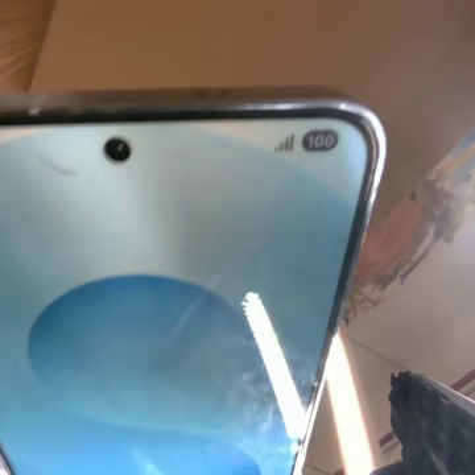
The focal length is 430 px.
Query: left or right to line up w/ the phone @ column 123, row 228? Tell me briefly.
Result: left
